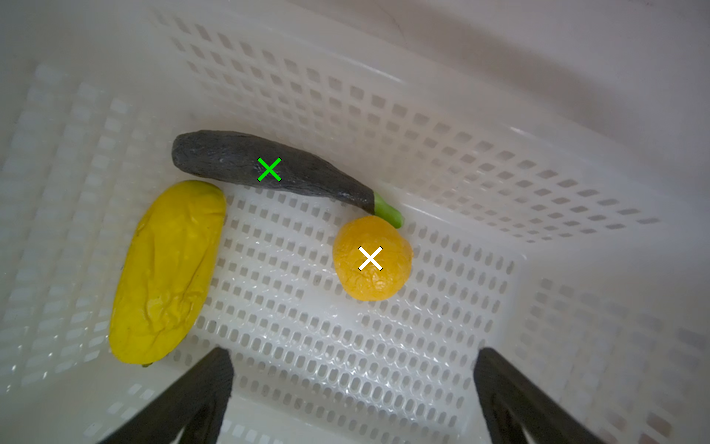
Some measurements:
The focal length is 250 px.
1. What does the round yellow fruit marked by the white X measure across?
5.2 centimetres.
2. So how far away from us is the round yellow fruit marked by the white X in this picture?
15.1 centimetres.
